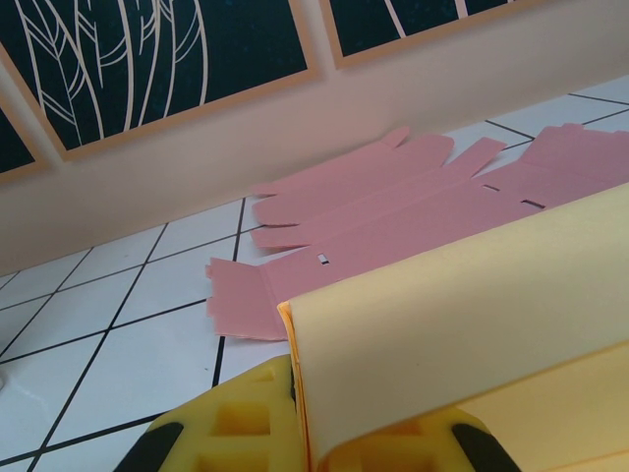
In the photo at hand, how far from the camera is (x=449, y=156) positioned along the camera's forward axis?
0.389 m

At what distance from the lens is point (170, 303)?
305 mm

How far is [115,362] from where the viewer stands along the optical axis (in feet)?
0.850

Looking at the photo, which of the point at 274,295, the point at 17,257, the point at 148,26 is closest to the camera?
the point at 274,295

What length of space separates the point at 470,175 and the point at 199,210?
1.071 ft

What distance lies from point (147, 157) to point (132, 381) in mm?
317

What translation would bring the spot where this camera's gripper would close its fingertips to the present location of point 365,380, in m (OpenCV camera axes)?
(0.008, -0.009, -0.024)

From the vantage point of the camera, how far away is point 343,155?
49.4 centimetres

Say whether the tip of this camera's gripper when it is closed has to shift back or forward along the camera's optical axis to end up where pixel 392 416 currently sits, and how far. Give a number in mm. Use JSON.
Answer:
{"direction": "back", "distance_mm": 33}

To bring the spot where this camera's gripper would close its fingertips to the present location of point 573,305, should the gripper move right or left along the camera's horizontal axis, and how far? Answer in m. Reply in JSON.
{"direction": "right", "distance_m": 0.047}

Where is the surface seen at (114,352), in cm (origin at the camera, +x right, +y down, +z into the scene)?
(-13.9, 8.0, 27.0)

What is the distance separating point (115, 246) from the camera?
1.496 ft

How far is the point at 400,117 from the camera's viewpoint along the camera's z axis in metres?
0.481

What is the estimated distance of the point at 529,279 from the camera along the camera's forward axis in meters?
0.083

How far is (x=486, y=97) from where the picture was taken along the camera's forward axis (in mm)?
479

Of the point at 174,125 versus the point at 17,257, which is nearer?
the point at 174,125

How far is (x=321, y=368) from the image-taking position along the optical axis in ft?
0.251

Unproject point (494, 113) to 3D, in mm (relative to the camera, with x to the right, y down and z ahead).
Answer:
(229, -157, 486)

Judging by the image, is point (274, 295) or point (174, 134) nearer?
point (274, 295)

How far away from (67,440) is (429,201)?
0.956 ft

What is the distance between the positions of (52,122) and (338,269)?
15.77 inches

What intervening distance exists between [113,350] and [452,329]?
0.870 feet

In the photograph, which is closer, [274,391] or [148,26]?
[274,391]

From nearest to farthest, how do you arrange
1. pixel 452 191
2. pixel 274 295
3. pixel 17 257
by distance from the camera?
pixel 274 295 < pixel 452 191 < pixel 17 257

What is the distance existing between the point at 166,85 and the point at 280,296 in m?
0.316

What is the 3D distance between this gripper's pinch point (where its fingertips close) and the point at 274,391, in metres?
0.022

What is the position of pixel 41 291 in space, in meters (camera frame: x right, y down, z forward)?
(-0.284, 0.056, 0.404)
